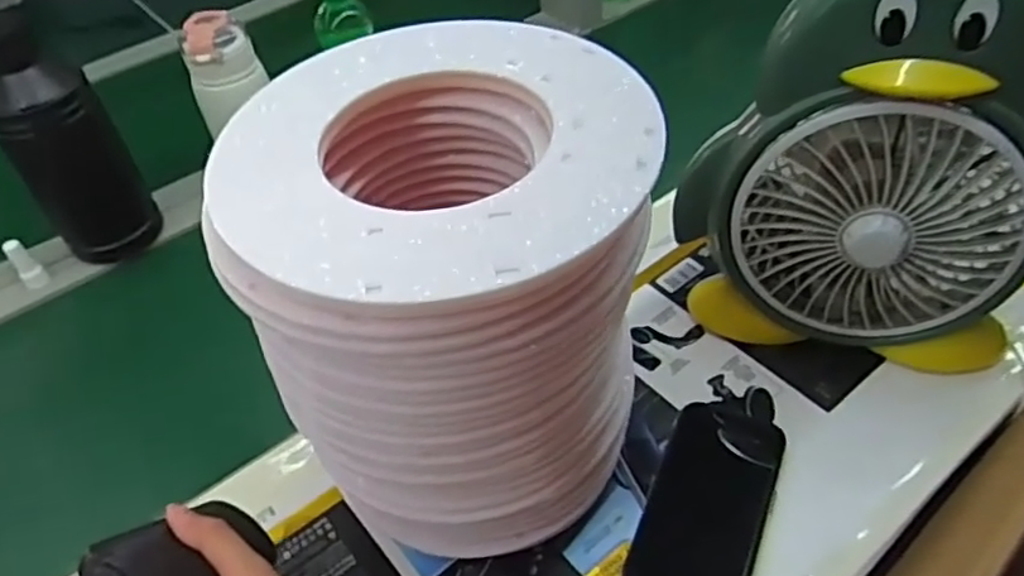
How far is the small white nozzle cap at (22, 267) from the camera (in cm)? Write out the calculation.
Edge pixels: (7, 240), (42, 286)
Real size: about 5.4 cm
Size in pixels = sqrt((42 - 7)^2 + (286 - 240)^2) = 58 px
Focal length: about 760 px
Distance from the camera = focal length * real size / size in pixels = 760 * 5.4 / 58 = 70.8 cm
